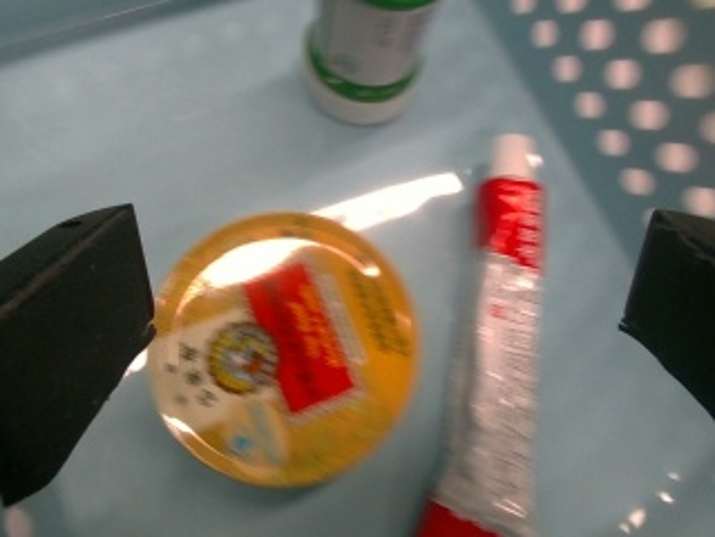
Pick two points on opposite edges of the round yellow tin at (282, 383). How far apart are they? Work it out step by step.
Real size ~ 6.9 cm
Endpoints: (282, 213), (282, 484)
Apparent size = 484 - 213 = 271 px
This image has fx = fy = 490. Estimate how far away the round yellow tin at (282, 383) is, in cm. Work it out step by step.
Distance = focal length * real size / apparent size = 490 * 6.9 / 271 = 12.5 cm
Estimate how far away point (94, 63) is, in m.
0.16
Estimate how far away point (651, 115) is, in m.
0.14
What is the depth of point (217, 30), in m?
0.17
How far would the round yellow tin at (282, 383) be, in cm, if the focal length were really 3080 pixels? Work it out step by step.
Distance = focal length * real size / apparent size = 3080 * 6.9 / 271 = 78.4 cm
